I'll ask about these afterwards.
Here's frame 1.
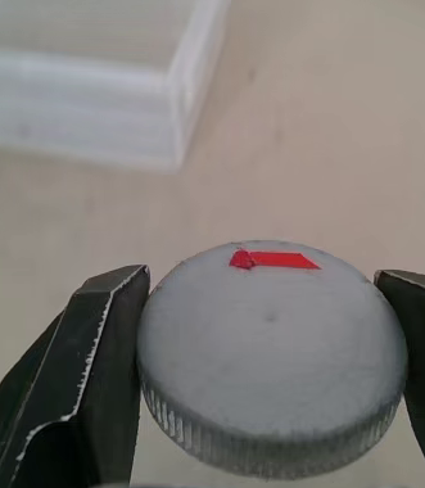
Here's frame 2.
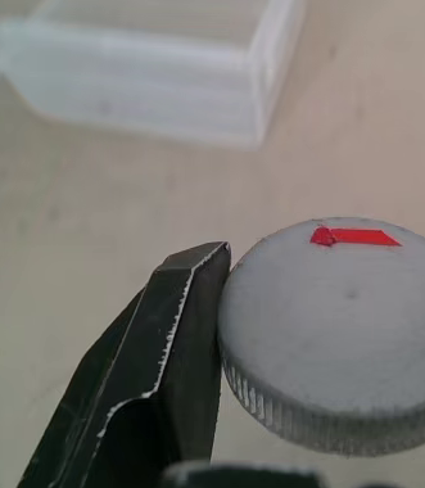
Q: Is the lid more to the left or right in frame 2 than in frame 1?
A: right
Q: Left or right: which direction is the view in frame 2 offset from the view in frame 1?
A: left
